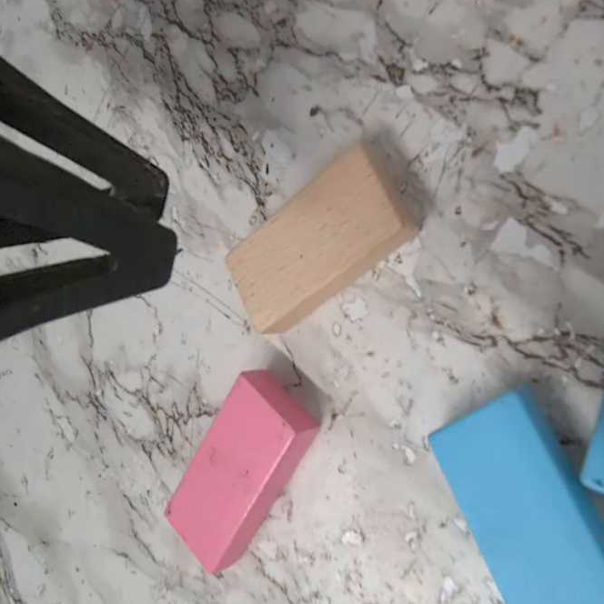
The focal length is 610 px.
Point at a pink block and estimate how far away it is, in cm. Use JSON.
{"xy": [263, 428], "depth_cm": 19.8}
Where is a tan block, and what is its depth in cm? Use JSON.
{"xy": [335, 231], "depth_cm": 18.6}
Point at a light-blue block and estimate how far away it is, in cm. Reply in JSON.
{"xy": [566, 584], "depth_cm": 14.9}
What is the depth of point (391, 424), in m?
0.19
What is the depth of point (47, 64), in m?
0.29
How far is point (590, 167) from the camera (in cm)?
16.2
